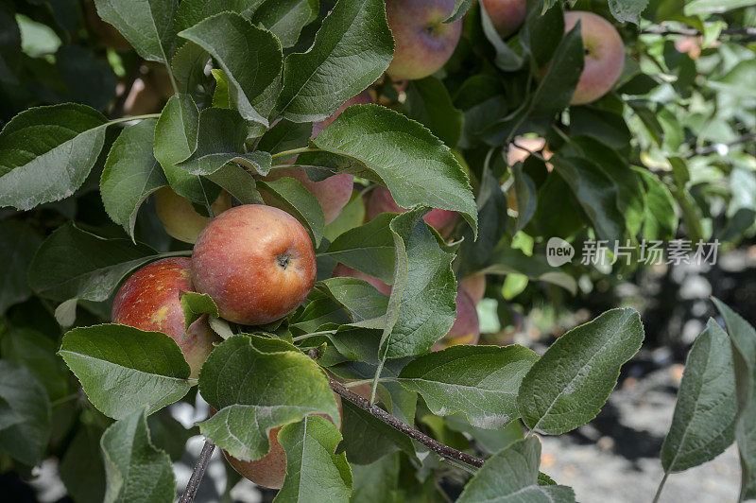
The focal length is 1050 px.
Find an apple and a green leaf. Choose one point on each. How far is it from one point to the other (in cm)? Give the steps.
Apple: pixel (254, 264), depth ≈ 58.8 cm
Green leaf: pixel (402, 158), depth ≈ 60.8 cm
Offset across the image ≈ 10.3 cm
Depth offset = 60.8 - 58.8 = 2.0 cm
Distance = √(offset across the image² + depth offset²) = √(10.3² + 2.0²) = 10.5 cm
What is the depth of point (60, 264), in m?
0.694
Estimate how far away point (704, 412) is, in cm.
57.0
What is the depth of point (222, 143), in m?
0.596
